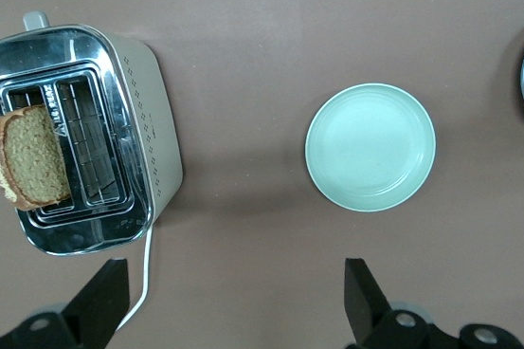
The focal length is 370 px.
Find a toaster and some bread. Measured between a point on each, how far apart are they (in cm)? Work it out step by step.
Toaster: at (97, 80), depth: about 38.3 cm
Bread: at (23, 147), depth: about 37.1 cm
Gap across the image: about 9.9 cm
Depth gap = 38.3 - 37.1 = 1.2 cm
Total distance = sqrt(gap across the image^2 + depth gap^2) = sqrt(9.9^2 + 1.2^2) = 10.0 cm
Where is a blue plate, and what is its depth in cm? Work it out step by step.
Pixel: (370, 139)
Opposite edges: (305, 147), (435, 147)
Size in the image = 435 - 305 = 130 px
Physical size: about 19.9 cm
Depth = focal length * physical size / size in the image = 370 * 19.9 / 130 = 56.6 cm
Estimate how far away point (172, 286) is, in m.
0.61
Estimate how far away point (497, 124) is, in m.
0.57
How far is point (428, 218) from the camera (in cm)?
59.6
